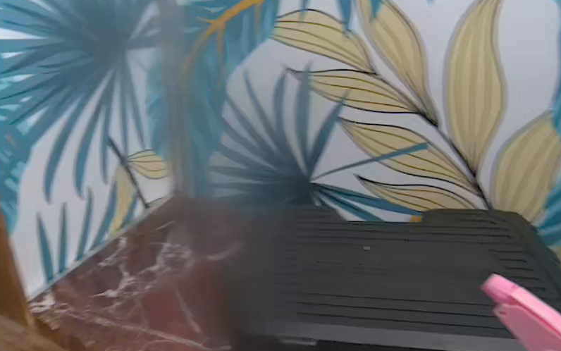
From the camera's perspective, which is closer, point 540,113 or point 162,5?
point 540,113

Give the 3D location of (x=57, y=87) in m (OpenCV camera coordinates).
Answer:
(-0.336, -0.126, 0.682)

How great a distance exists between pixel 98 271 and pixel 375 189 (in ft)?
1.538

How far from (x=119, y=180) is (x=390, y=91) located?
46.1 centimetres

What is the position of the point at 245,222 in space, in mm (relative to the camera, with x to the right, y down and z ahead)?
(-67, 80, 854)

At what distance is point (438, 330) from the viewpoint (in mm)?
517

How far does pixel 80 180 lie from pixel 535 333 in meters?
0.638

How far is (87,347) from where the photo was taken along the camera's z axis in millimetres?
334

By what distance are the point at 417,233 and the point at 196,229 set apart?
1.157 ft

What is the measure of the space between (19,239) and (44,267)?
0.072m

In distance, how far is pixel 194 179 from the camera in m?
0.995

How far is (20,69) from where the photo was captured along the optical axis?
2.031ft

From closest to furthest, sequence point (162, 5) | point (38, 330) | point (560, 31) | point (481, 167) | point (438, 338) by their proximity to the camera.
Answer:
point (38, 330), point (438, 338), point (560, 31), point (481, 167), point (162, 5)

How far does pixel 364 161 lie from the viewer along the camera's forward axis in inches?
32.87

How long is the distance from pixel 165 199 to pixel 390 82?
461 mm

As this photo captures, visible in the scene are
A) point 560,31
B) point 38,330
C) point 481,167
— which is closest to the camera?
point 38,330

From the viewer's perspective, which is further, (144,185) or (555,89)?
(144,185)

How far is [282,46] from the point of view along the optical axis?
82.1 cm

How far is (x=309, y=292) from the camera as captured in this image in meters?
0.558

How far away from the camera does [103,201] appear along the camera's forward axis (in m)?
0.804

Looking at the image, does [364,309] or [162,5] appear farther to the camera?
[162,5]

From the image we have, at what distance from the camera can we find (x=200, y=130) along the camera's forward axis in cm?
95.0

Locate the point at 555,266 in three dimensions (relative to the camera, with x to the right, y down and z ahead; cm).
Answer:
(30.2, 10.6, 63.0)
